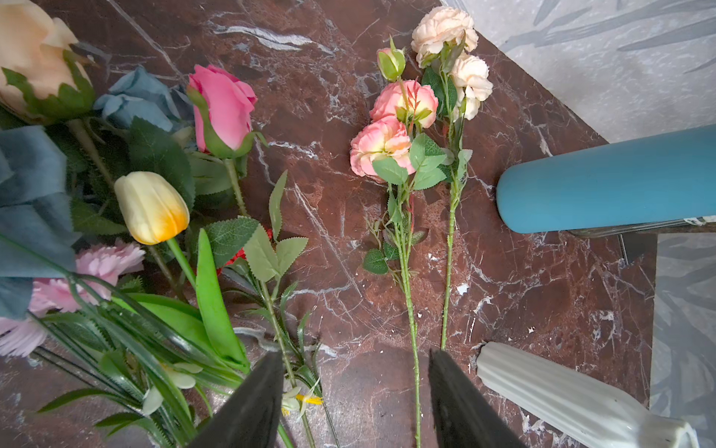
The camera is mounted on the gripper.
Between saying the white vase at x=593, y=411 is on the photo's right and saying it is on the photo's left, which is accurate, the second or the first?
Answer:
The first
A stop to keep the blue vase at x=647, y=179 from being shoved away by the gripper should go on which side of the blue vase at x=647, y=179, left or right, in the camera's view?
Answer:
Right
